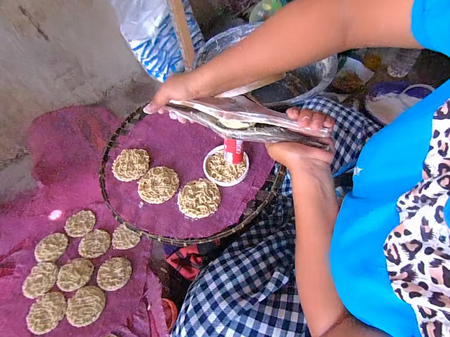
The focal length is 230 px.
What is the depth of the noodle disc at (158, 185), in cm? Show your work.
Edges: (137, 185), (179, 185)
True span ≈ 8.0 cm
Span in pixels = 179 - 137 = 42 px
Distance from the camera = focal length * true span / span in pixels = 230 * 8.0 / 42 = 43.8 cm
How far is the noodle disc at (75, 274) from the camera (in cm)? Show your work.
Edges: (57, 274), (92, 274)
True span ≈ 8.3 cm
Span in pixels = 92 - 57 = 35 px
Distance from the camera = focal length * true span / span in pixels = 230 * 8.3 / 35 = 54.5 cm
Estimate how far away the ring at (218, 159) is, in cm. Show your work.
Edges: (202, 166), (249, 166)
True span ≈ 8.9 cm
Span in pixels = 249 - 202 = 47 px
Distance from the camera = focal length * true span / span in pixels = 230 * 8.9 / 47 = 43.6 cm
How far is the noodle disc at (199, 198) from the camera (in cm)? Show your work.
Edges: (177, 198), (220, 198)
True span ≈ 8.0 cm
Span in pixels = 220 - 177 = 43 px
Distance from the camera = focal length * true span / span in pixels = 230 * 8.0 / 43 = 42.8 cm
